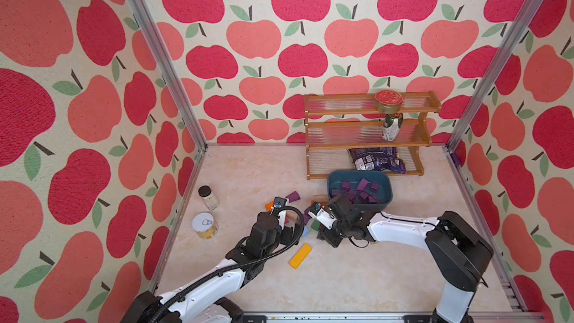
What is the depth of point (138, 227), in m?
0.82
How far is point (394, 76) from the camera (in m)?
1.02
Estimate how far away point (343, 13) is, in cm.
85.8
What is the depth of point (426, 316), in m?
0.77
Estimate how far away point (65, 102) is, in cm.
57.3
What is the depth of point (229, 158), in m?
1.18
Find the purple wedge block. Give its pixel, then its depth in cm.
(294, 196), 103.7 cm
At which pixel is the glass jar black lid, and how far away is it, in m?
(205, 191), 0.946 m
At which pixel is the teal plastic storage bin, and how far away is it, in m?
(368, 190), 1.064 m
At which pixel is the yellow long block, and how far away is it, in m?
(304, 251), 0.901 m
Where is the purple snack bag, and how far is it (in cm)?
(363, 159), 108.5 cm
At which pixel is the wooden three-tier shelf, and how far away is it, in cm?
(344, 133), 121.1 cm
